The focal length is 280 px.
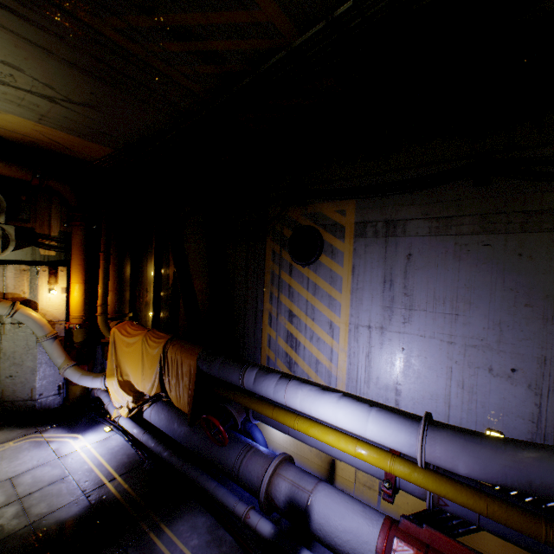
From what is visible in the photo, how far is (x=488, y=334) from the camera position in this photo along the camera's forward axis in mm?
3920

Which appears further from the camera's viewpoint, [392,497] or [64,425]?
[64,425]

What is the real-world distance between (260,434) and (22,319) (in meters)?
6.67

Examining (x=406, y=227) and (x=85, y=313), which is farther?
(x=85, y=313)

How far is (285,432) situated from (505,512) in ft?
10.4

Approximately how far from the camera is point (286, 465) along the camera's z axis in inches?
194

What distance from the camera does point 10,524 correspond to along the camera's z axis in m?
4.41

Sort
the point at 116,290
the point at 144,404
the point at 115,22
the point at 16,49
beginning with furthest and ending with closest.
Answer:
the point at 116,290
the point at 144,404
the point at 16,49
the point at 115,22

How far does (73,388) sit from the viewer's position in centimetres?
812

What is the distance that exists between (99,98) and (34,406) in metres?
8.03

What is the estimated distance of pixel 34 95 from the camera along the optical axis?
4969 millimetres

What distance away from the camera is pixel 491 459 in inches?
116

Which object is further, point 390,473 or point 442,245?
point 442,245

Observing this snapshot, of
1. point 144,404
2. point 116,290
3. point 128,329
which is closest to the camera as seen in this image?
point 144,404

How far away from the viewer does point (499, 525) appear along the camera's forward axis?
3.26 metres

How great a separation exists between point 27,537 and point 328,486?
4.68 metres

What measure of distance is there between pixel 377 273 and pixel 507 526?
3.39 m

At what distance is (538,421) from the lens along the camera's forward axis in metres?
3.60

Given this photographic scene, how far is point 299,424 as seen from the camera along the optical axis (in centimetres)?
454

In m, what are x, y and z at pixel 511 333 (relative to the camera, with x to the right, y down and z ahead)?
(3.19, 0.77, 3.77)

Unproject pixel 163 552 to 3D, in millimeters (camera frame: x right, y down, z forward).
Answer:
(-1679, 4067, 4086)

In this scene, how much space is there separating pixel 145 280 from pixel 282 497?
304 inches

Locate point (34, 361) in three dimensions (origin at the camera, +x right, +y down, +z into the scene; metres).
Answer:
(-6.62, 2.30, 7.55)
